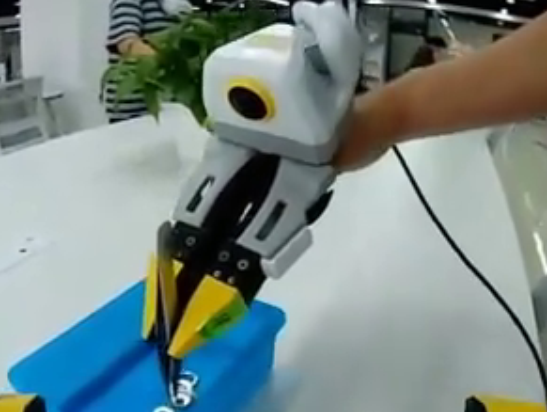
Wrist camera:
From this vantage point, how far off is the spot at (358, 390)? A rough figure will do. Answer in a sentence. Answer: Along the camera's viewing axis, the spot at (358, 390) is 0.27 meters out.
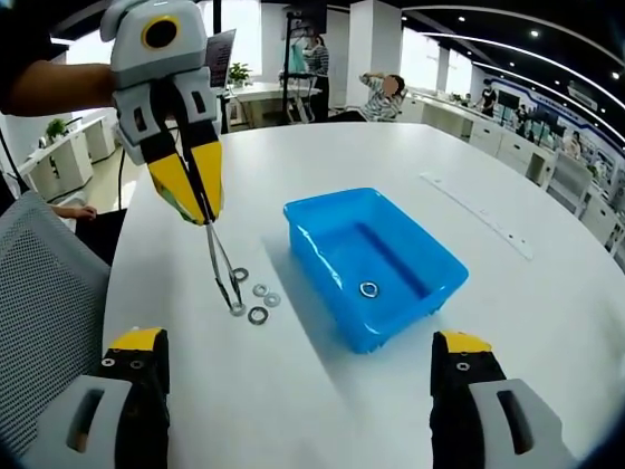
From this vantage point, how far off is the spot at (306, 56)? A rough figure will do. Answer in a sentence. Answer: Along the camera's viewing axis, the spot at (306, 56) is 1.53 meters out.
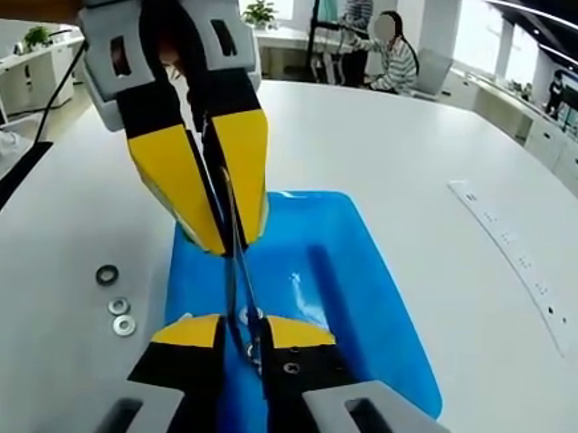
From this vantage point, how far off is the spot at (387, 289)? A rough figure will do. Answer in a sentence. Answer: Along the camera's viewing axis, the spot at (387, 289) is 0.15 meters out.
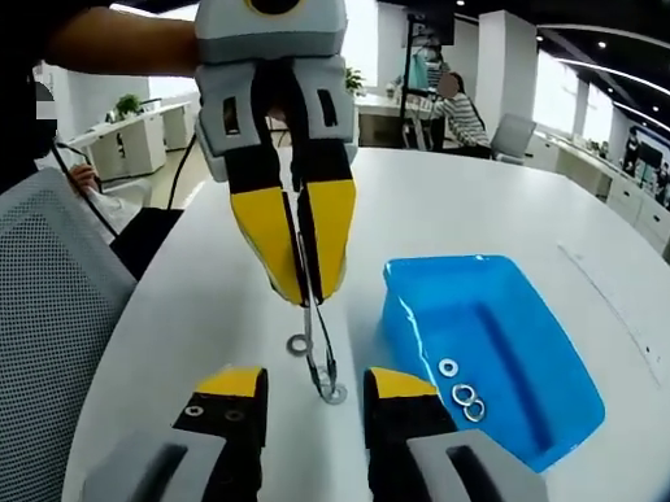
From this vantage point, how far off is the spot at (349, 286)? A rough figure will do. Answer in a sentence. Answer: Along the camera's viewing axis, the spot at (349, 286) is 0.25 meters out.
